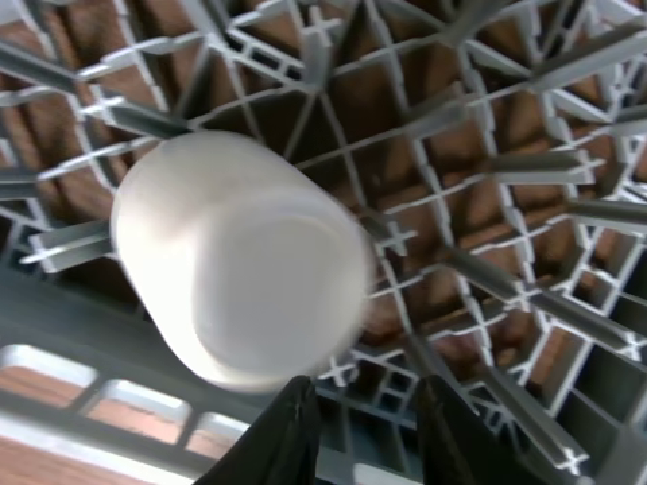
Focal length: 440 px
What's the range from the camera to point column 37, row 400, in millimetres? Digits only. 159
Work out how far point column 39, row 49 is from the camera's viewpoint. Give it in millimetres. Digits only. 222
Point column 219, row 108 and point column 4, row 165: distance, in millimetres? Digits only. 113
Distance of point column 70, row 80 from the lens, in millimetres? Digits only. 211
distance from camera to point column 504, row 340, in millimetres? Digits only. 256
